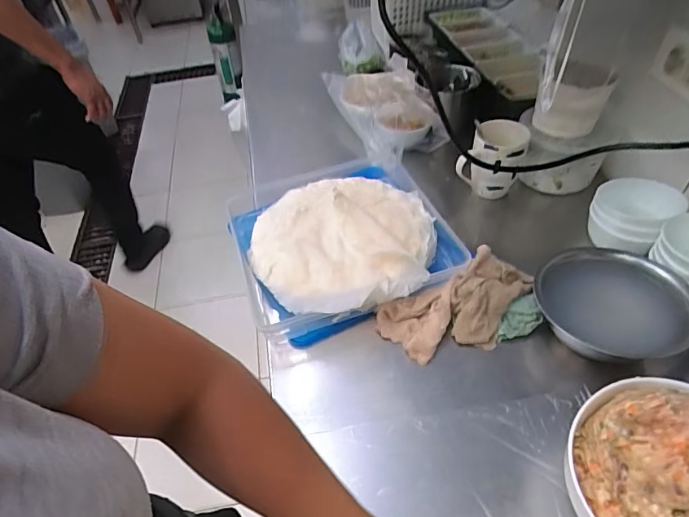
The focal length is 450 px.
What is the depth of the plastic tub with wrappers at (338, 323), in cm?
68.5
